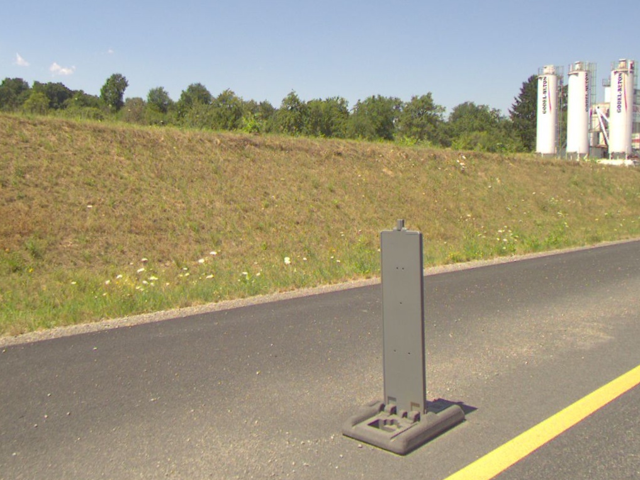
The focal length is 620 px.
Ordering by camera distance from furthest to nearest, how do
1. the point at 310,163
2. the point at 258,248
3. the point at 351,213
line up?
the point at 310,163
the point at 351,213
the point at 258,248

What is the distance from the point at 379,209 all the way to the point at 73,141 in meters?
8.91

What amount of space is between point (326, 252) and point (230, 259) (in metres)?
2.93

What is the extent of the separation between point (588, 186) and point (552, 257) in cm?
2068

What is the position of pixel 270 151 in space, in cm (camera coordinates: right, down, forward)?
(-142, -247, 1795)

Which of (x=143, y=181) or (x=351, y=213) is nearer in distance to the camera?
(x=143, y=181)

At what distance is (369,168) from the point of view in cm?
2060

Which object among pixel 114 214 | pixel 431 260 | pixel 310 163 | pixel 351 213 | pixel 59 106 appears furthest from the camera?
pixel 310 163

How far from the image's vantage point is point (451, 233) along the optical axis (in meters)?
19.2

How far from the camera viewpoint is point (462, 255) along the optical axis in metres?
14.8

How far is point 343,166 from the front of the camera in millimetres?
19862

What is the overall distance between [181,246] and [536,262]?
22.6ft

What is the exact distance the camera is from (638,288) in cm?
993

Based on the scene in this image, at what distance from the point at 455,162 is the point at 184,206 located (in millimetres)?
14863

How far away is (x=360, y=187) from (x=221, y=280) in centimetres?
891

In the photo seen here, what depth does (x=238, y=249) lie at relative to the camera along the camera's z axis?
12.9 metres

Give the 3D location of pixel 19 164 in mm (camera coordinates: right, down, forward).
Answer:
(-5847, -1393, 11390)

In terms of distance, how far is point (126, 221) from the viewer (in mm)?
11789

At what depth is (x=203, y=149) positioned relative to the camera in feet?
52.8

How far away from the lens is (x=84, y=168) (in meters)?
12.6

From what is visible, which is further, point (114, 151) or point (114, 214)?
point (114, 151)

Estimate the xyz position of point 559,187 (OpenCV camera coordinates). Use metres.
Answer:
(10.58, -2.35, 30.25)

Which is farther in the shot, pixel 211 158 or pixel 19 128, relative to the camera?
pixel 211 158
